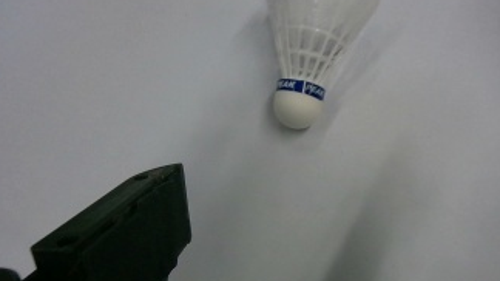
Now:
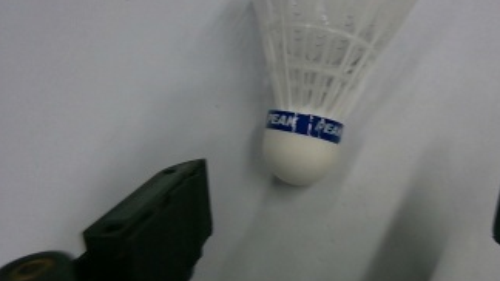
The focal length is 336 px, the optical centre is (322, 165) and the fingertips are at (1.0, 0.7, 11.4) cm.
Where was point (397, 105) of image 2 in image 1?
[364, 83]
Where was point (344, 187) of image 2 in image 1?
[327, 134]
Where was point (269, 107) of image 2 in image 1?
[278, 78]
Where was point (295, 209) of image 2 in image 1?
[293, 150]
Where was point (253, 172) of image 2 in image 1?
[267, 126]
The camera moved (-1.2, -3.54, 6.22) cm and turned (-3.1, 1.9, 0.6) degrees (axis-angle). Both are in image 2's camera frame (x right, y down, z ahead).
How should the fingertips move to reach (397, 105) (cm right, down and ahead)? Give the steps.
In image 1: (364, 83)
Lens distortion: small
Corrected for the turn = (364, 83) rotated by (3.1, -1.9, -0.6) degrees = (352, 63)
Shift in x = 352 - 397 = -45 px
Pixels from centre = 352 - 322 = 30 px
Depth = (focal length · move right - pixels from centre · move ahead) / shift = (336 · (-1.2) - 30 · 6.22) / (-45) = (-403.2 - 186.6) / (-45) = -589.8 / (-45) = 13.1 cm
Right of the camera = (x - centre x) · depth / focal length = (397 - 322) · 13.1 / 336 = 2.9 cm
Down from the camera = (y - centre y) · depth / focal length = (105 - 165) · 13.1 / 336 = -2.3 cm
Offset = (right, down, depth) - fingertips = (2.9, -2.3, 13.1) - (1.0, 0.7, 11.4) = (1.9, -3.0, 1.7) cm
If I closed now, would that point be between the fingertips? no
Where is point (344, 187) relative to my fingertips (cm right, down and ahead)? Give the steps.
In image 1: (327, 134)
Lens distortion: small
Corrected for the turn = (327, 134) rotated by (3.1, -1.9, -0.6) degrees = (315, 116)
Shift in y = 116 - 187 = -71 px
Pixels from centre = 116 - 165 = -49 px
Depth = (focal length · move down - pixels from centre · move ahead) / shift = (336 · (-3.54) - (-49) · 6.22) / (-71) = (-1189.44 - (-304.78)) / (-71) = -884.66 / (-71) = 12.5 cm
Right of the camera = (x - centre x) · depth / focal length = (344 - 322) · 12.5 / 336 = 0.8 cm
Down from the camera = (y - centre y) · depth / focal length = (187 - 165) · 12.5 / 336 = 0.8 cm
Offset = (right, down, depth) - fingertips = (0.8, 0.8, 12.5) - (1.0, 0.7, 11.4) = (-0.2, 0.1, 1.1) cm
If I closed now, would that point be between the fingertips? maybe
